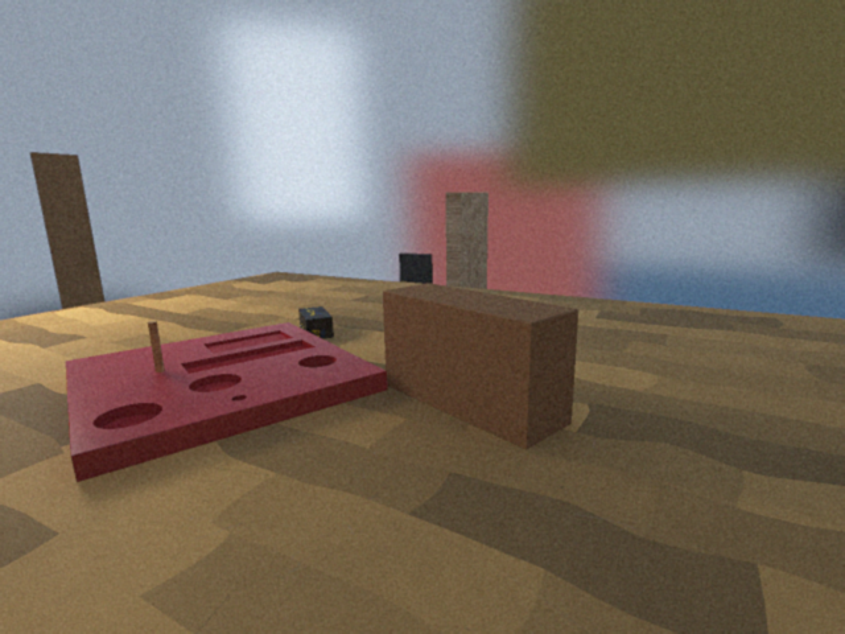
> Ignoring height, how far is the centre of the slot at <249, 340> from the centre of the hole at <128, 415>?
18 centimetres
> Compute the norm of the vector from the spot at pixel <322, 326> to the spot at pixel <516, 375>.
31 centimetres
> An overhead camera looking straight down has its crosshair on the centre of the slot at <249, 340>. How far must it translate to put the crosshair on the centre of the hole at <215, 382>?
12 centimetres
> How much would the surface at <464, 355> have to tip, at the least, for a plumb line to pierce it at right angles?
90°
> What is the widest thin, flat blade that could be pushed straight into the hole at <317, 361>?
3 centimetres
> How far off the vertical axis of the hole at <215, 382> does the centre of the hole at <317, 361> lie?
9 centimetres
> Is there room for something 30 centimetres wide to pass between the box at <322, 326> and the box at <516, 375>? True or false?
False
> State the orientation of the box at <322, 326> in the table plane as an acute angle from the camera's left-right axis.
68°
